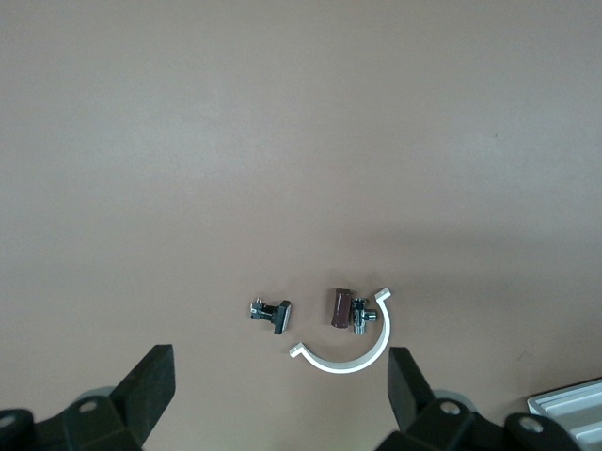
**What depth does the camera see point (144,206) at?
Options: 99.4 cm | 60.5 cm | 163.4 cm | 268.6 cm**
60.5 cm

**I'd like the distance from the camera to point (68,91).
Options: 58.0 cm | 84.6 cm**
58.0 cm

**What's the distance from my viewpoint to point (544,330)?
Options: 62.8 cm | 30.8 cm | 128.2 cm**
62.8 cm

**Can you measure point (499,98) to point (544,330)?
Options: 69.2 cm | 40.3 cm | 23.5 cm**
40.3 cm

**Estimate how far from the lens point (499,98) is.
Options: 57.6 cm | 91.7 cm**
57.6 cm

**What's the range from the camera to point (182,382)?
Options: 40.2 cm | 15.5 cm | 24.9 cm | 64.7 cm**
64.7 cm

**Estimate, in the real 3D scene, the distance from point (68,91) to point (144,206).
Options: 41.1 cm | 11.4 cm | 21.7 cm**
21.7 cm

